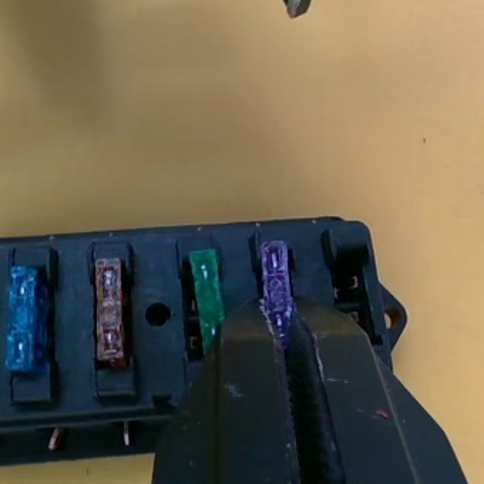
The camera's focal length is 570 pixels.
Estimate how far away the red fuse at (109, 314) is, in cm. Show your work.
Physical span ≈ 2.2 cm
Endpoints: (106, 259), (112, 364)
Span in the image = √((112 - 106)² + (364 - 259)²) = 105 px
Depth = focal length × physical span / span in the image = 570 × 2.2 / 105 = 11.9 cm
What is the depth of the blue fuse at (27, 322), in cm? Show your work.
Physical span ≈ 2.1 cm
Endpoints: (25, 372), (31, 268)
Span in the image = √((31 - 25)² + (372 - 268)²) = 104 px
Depth = focal length × physical span / span in the image = 570 × 2.1 / 104 = 11.5 cm
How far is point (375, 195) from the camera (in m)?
0.148
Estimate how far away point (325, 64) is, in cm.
15.9
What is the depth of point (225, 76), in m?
0.155
